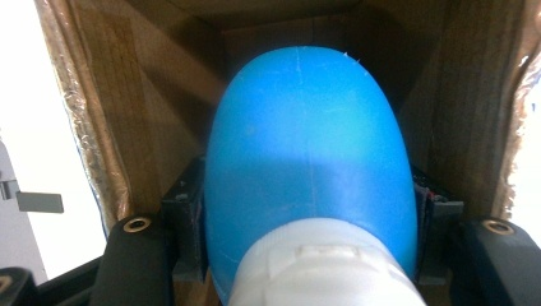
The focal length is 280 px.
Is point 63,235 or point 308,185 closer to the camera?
point 308,185

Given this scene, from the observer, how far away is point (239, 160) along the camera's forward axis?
2.86 inches

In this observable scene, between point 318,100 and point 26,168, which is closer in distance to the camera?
point 318,100

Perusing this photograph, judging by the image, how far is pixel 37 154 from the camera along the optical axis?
0.860 feet

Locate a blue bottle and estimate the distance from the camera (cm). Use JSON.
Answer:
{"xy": [306, 166], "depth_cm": 6.8}

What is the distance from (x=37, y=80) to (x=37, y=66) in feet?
0.040

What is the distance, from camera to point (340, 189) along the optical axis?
6.8 centimetres

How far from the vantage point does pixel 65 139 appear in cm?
25.6

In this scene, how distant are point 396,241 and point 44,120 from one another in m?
0.305

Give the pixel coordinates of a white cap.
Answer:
(323,268)

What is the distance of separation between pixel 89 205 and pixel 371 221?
11.54 inches

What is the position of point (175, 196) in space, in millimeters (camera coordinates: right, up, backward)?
(-25, -12, -74)

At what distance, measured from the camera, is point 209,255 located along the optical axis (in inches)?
3.12

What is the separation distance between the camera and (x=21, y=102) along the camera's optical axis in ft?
0.814

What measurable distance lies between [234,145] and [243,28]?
15.2 cm

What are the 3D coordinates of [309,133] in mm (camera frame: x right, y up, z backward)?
(10, 5, -70)

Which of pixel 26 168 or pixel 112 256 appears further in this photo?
pixel 26 168

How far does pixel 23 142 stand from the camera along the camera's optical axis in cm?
25.9

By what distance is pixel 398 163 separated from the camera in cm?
7.6
